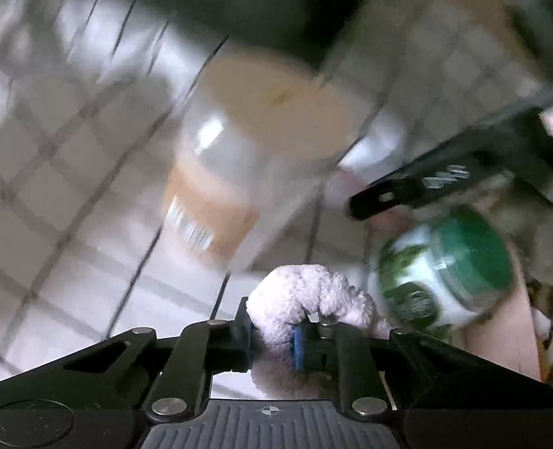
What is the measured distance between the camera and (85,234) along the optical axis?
0.595ft

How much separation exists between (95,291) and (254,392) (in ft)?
0.34

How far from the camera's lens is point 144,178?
0.22 meters

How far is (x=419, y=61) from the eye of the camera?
0.962ft

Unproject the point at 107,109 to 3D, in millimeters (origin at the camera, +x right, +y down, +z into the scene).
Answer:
(-115, -79, 204)

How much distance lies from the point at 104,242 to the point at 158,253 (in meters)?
0.03

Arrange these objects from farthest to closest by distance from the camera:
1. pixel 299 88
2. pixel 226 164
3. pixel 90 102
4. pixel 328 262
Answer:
pixel 328 262
pixel 90 102
pixel 299 88
pixel 226 164

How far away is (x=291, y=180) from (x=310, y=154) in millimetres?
14

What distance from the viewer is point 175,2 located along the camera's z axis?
178 mm

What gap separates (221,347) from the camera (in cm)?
9.2

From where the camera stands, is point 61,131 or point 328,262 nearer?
point 61,131

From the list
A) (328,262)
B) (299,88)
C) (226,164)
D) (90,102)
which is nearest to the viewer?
(226,164)

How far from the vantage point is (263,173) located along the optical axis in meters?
0.13

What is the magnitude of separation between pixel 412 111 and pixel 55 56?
1.083ft

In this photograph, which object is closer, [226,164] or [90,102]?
[226,164]

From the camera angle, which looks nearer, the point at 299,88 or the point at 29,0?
the point at 299,88

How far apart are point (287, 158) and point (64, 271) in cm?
13.7

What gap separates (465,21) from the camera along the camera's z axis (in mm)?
254

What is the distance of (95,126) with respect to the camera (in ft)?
0.65

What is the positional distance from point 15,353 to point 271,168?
0.512 feet

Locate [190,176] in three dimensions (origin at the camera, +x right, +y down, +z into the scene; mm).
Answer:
(-37, -21, 145)

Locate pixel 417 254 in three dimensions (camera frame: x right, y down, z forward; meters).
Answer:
(0.088, 0.019, 0.201)

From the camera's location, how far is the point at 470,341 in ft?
0.82
